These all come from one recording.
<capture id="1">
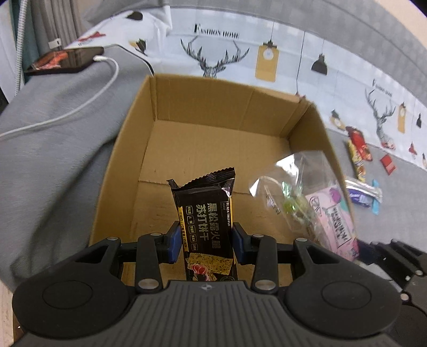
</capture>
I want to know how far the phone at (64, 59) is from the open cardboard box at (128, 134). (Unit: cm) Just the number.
20.2

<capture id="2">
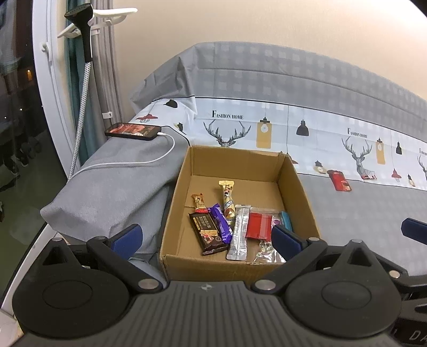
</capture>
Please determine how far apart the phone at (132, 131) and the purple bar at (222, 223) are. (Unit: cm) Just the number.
34.3

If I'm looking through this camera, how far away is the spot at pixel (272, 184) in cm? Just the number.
58.6

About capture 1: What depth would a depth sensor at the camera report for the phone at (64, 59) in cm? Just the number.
22.1

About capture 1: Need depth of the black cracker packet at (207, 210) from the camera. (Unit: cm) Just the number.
13.6

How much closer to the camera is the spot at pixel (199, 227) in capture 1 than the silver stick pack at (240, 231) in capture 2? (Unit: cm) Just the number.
28.8

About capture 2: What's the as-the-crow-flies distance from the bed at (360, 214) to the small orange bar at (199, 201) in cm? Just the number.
53.1

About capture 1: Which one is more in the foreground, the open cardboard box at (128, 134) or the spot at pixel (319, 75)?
open cardboard box at (128, 134)

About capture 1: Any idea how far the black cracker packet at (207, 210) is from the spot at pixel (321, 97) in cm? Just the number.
56.8

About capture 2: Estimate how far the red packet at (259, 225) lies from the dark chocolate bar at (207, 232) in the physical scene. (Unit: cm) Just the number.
11.8

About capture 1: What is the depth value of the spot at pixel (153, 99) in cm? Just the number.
30.9

